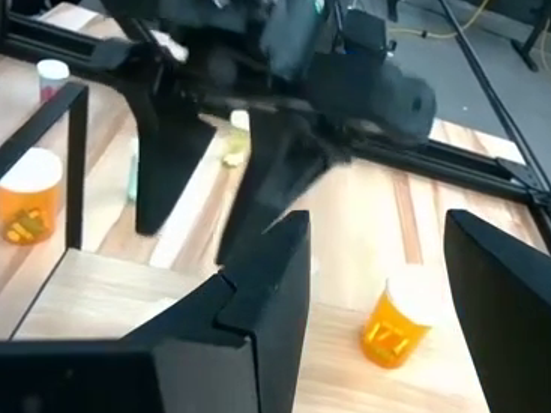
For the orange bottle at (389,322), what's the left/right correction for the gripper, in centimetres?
2.2 centimeters to the right

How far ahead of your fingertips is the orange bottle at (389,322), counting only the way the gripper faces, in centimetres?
roughly 17.3 centimeters

